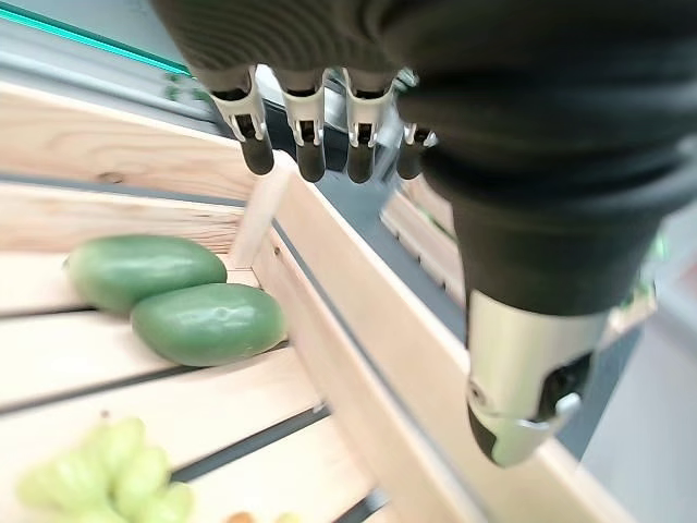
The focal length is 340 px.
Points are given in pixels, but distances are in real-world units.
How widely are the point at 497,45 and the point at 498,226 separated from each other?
0.030 meters

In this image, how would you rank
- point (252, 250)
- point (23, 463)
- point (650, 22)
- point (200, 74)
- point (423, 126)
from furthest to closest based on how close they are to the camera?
point (252, 250), point (23, 463), point (200, 74), point (423, 126), point (650, 22)

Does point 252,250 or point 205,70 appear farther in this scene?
point 252,250

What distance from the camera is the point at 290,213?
30.2 centimetres

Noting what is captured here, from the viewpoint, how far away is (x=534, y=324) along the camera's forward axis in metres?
0.073

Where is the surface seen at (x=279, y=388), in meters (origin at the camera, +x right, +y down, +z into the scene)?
(-0.057, 0.079, 0.252)

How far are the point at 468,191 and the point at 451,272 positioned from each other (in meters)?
0.565

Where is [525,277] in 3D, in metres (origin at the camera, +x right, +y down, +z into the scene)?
(0.034, -0.001, 0.069)

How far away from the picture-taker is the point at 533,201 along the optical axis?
0.059 m

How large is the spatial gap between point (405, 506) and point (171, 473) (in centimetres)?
13.9

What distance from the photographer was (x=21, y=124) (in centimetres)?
19.4

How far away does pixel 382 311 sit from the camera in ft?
0.766

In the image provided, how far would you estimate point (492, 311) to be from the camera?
0.262ft

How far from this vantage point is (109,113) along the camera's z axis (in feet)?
0.711

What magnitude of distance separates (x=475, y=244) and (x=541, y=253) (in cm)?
1.3

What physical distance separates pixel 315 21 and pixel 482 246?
0.174ft

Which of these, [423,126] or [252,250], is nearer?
[423,126]

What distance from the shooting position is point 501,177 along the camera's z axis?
6.1 cm

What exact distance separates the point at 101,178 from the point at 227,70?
208 millimetres

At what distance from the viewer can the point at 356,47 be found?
0.068 metres

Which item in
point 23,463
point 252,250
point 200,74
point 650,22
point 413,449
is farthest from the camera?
point 252,250

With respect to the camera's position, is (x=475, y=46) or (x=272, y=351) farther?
(x=272, y=351)

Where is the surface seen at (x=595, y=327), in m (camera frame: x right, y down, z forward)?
(0.051, 0.010, 0.073)
